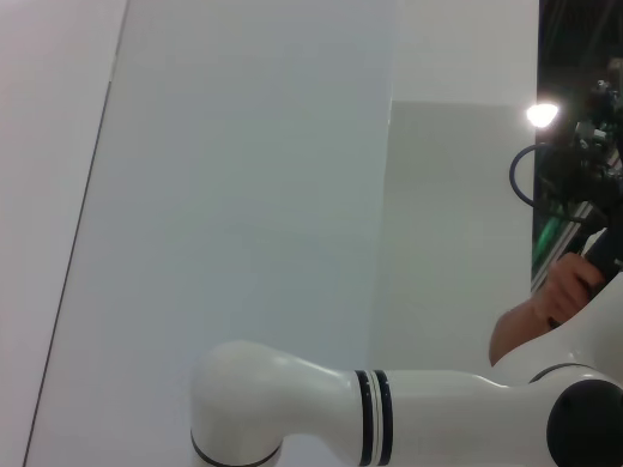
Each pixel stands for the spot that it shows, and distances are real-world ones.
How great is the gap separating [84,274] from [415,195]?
120.8cm

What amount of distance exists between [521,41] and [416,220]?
0.637m

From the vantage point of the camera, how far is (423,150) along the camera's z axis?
2.030 m

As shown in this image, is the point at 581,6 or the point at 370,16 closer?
the point at 370,16

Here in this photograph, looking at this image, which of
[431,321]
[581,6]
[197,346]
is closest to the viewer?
[197,346]

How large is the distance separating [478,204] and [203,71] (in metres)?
1.129

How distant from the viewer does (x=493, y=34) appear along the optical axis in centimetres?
214.8

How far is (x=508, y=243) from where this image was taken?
6.366 feet

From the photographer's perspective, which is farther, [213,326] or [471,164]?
[471,164]

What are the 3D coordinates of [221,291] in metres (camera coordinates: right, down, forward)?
(-0.116, 0.075, 0.934)

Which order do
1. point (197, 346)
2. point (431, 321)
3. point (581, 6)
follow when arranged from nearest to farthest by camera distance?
point (197, 346)
point (431, 321)
point (581, 6)

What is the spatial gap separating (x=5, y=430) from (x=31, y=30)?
0.445 meters

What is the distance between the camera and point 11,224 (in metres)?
0.803

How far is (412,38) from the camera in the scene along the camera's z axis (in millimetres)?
2146

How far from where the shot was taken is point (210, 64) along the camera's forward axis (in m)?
1.038

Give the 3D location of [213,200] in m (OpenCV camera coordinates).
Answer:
(-0.130, -0.044, 0.973)

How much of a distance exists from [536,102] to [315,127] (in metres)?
1.258

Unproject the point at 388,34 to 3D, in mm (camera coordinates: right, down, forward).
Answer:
(112, -289, 1072)

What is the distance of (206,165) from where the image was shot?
0.988m

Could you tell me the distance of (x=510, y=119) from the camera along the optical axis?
2057mm

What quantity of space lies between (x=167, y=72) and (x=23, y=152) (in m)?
0.277

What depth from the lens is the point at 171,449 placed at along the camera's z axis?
86.8cm

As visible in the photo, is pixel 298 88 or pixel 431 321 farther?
pixel 431 321
